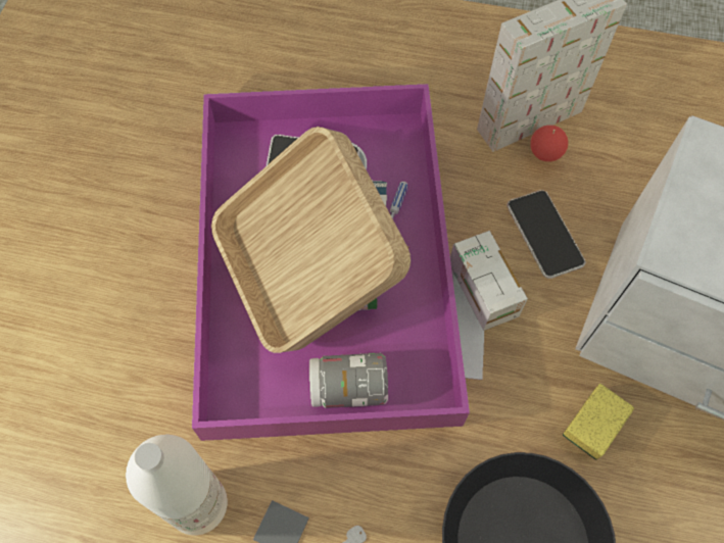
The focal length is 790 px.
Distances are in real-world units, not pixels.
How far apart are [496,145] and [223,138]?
0.497 metres

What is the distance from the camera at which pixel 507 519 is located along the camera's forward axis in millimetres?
1150

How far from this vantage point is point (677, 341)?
1084 mm

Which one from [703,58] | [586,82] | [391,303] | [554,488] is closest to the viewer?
[554,488]

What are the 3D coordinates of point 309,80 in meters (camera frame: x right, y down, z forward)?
(-0.100, -0.366, 1.501)

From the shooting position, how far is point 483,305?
1231 mm

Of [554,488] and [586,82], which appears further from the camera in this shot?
[586,82]

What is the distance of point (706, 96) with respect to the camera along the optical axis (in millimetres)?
1492

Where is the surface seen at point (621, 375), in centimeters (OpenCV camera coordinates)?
(40.8, 16.3, 125.1)

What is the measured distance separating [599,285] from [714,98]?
47.7 cm

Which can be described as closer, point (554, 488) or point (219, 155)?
point (554, 488)

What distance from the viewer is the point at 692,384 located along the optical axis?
1.168 m

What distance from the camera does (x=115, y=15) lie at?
1.568m

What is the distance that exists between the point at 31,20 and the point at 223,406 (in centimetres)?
90.7

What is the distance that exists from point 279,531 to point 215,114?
73.7 centimetres

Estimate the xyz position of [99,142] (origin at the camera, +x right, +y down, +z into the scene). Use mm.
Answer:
(-481, -237, 1434)

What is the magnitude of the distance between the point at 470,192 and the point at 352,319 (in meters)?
0.321

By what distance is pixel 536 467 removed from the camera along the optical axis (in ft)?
3.814

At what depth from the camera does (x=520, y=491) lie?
1168 millimetres

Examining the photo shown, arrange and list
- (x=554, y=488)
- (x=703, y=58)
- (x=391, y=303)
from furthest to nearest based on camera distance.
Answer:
(x=703, y=58), (x=391, y=303), (x=554, y=488)

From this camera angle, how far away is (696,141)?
1077 mm

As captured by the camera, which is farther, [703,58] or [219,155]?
[703,58]

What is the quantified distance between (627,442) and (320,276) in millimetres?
529
